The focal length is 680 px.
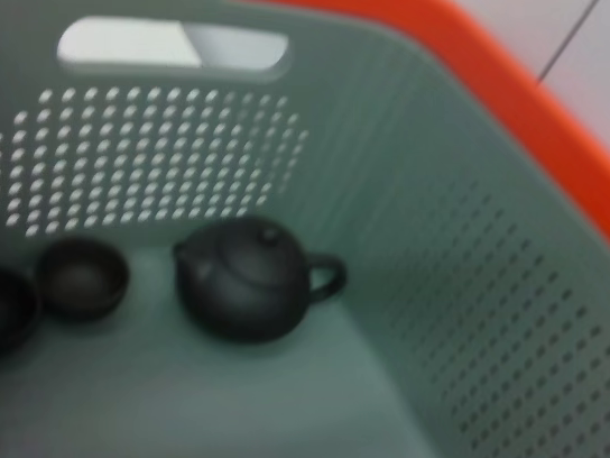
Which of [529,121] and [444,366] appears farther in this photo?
[444,366]

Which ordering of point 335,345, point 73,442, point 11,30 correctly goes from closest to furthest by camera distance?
point 11,30 → point 73,442 → point 335,345

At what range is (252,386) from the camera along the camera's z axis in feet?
1.23

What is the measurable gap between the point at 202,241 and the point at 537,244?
0.585ft

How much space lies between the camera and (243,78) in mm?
349

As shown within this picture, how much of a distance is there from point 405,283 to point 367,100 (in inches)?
4.17

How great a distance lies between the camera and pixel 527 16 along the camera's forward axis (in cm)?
32.6

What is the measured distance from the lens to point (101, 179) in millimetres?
356

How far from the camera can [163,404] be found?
351 millimetres

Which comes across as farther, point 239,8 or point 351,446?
point 351,446

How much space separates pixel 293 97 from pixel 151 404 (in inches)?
6.95

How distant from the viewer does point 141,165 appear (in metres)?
0.36

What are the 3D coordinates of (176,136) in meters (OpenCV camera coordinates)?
(-0.067, -0.049, 0.358)

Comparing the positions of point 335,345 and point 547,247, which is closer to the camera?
point 547,247

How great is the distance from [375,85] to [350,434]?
0.19 metres

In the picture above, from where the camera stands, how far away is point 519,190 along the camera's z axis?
0.32 metres

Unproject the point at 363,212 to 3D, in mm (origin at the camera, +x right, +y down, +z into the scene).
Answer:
(36, -10, 410)

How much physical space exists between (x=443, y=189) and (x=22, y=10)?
0.21 m

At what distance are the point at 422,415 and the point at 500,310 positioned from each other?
9.1 cm

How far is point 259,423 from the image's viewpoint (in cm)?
36.2

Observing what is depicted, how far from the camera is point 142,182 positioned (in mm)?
371

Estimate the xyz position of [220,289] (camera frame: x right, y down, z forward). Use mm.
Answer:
(-45, 32, 363)

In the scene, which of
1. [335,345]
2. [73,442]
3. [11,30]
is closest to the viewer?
[11,30]
